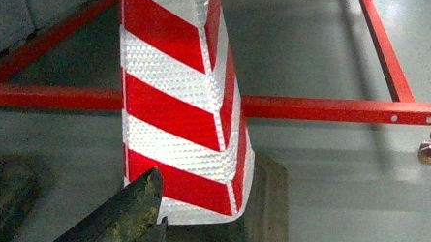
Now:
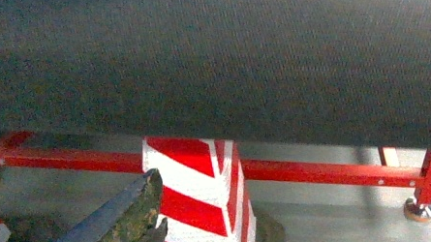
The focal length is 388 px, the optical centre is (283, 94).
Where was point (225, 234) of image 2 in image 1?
[217, 148]
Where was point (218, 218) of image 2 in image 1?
[209, 127]
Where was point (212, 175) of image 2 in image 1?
[202, 70]
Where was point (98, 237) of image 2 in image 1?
on the gripper
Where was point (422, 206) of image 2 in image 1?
out of view
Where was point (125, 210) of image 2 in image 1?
on the gripper
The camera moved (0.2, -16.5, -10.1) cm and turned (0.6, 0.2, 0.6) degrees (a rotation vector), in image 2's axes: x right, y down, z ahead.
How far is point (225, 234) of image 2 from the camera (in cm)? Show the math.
Same point in image 1: (217, 148)
Lens distortion: small
Without the rotation = (217, 148) rotated by (-0.6, -0.2, -0.6) degrees = (216, 153)
Shift in y = 153 − 234 = -81 px
Pixels from centre = 153 − 94 = 59 px
Depth = (focal length × move down − pixels from centre × move ahead) ÷ shift = (388 × (-16.5) − 59 × (-10.1)) ÷ (-81) = (-6402 − (-595.9)) ÷ (-81) = -5806.1 ÷ (-81) = 71.7 cm
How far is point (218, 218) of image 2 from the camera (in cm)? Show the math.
Same point in image 1: (209, 127)
Lens distortion: small
Without the rotation = (209, 127) rotated by (-0.6, -0.2, -0.6) degrees = (208, 132)
Shift in y = 132 − 218 = -86 px
Pixels from centre = 132 − 94 = 38 px
Depth = (focal length × move down − pixels from centre × move ahead) ÷ shift = (388 × (-16.5) − 38 × (-10.1)) ÷ (-86) = (-6402 − (-383.8)) ÷ (-86) = -6018.2 ÷ (-86) = 70.0 cm
